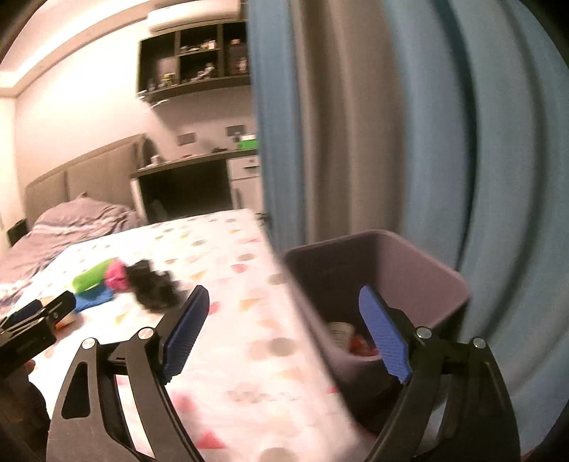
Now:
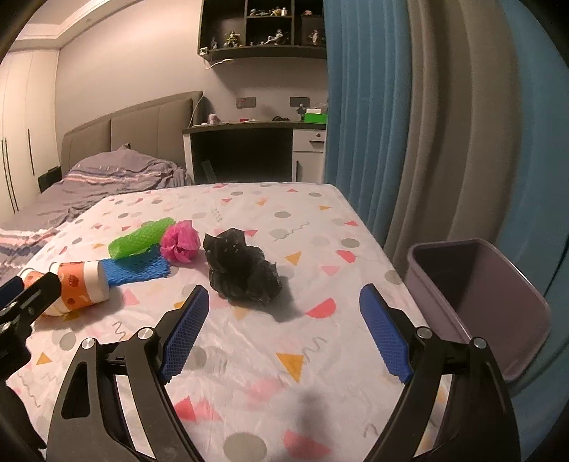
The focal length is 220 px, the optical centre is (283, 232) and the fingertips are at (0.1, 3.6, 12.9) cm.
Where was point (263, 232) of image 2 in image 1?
[180, 260]
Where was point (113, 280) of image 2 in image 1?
[77, 308]
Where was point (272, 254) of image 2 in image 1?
[181, 275]
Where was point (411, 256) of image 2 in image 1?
[284, 259]
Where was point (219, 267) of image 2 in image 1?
[136, 289]
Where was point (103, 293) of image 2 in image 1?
[72, 317]
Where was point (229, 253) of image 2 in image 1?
[142, 279]
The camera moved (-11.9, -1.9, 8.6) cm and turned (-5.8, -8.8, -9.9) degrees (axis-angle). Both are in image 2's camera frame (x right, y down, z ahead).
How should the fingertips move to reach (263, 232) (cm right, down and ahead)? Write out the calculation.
In image 1: (180, 260)
Lens distortion: too large to triangulate
Estimated depth ≈ 37.1 cm
Right of the camera = (x − centre x) × depth / focal length = (263 − 283) × 37.1 / 220 = -3.4 cm
Down from the camera = (y − centre y) × depth / focal length = (232 − 232) × 37.1 / 220 = 0.0 cm
Offset = (right, down, depth) − fingertips = (-3.4, 0.0, 37.1) − (0.1, 3.6, 12.9) = (-3.5, -3.6, 24.2) cm
Would closing now pinch that exact spot? no
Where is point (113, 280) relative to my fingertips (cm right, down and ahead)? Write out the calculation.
In image 1: (77, 308)
Lens distortion: too large to triangulate
Estimated depth ≈ 23.6 cm
Right of the camera ≈ -24.0 cm
Down from the camera ≈ 6.8 cm
Offset = (right, down, depth) − fingertips = (-24.0, 6.8, 23.6) − (0.1, 3.6, 12.9) = (-24.1, 3.2, 10.7) cm
Would closing now pinch that exact spot? no
